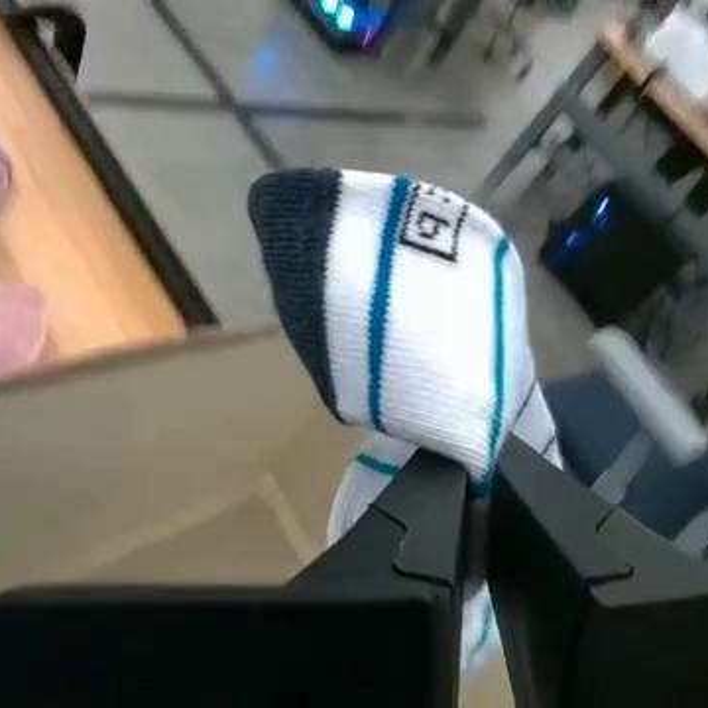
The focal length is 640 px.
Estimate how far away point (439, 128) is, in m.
3.368
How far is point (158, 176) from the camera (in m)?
1.987
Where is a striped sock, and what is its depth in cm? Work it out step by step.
Pixel: (394, 268)
Edges: (301, 358), (525, 304)
Apparent span = sqrt((525 - 301)^2 + (358 - 304)^2) = 230 px
Physical span ≈ 3.6 cm
Distance = focal length * physical span / apparent span = 640 * 3.6 / 230 = 10.0 cm
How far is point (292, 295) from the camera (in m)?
0.097
